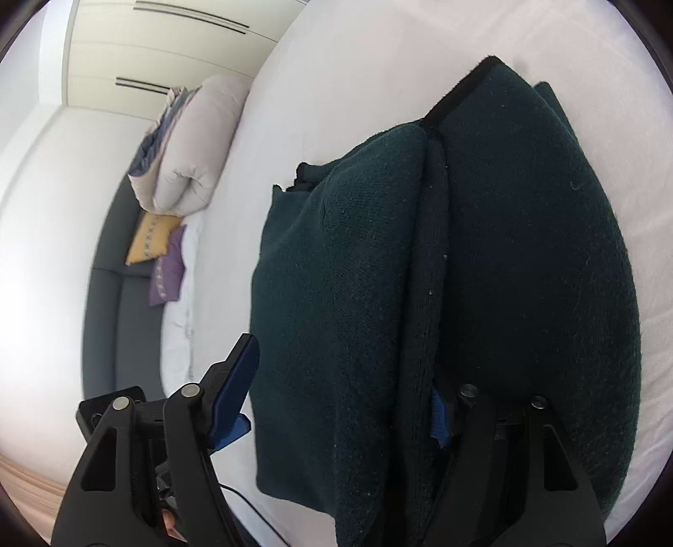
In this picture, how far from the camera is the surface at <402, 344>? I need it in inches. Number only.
3.3

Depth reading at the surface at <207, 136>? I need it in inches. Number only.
34.1

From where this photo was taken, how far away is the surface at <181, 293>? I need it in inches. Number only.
42.9

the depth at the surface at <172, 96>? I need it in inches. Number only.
35.9

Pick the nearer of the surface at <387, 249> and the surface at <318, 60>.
surface at <387, 249>

